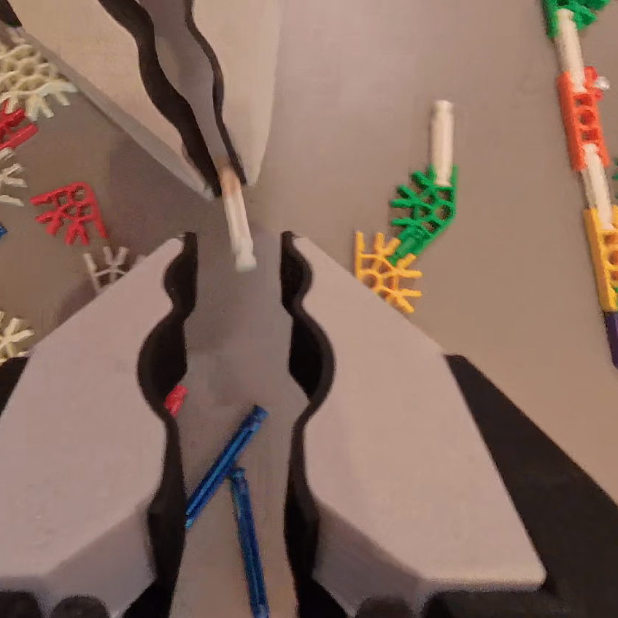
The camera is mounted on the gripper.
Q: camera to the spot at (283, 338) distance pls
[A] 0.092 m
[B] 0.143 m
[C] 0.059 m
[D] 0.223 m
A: D
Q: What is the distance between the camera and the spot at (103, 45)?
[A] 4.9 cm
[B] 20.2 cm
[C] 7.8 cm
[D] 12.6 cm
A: D
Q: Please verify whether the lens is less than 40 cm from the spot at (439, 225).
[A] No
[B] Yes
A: B
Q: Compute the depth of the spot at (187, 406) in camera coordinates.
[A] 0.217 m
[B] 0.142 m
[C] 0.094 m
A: A
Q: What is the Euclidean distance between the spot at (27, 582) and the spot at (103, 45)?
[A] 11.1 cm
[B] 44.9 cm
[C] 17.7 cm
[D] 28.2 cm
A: A
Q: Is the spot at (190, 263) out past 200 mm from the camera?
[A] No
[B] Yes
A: A
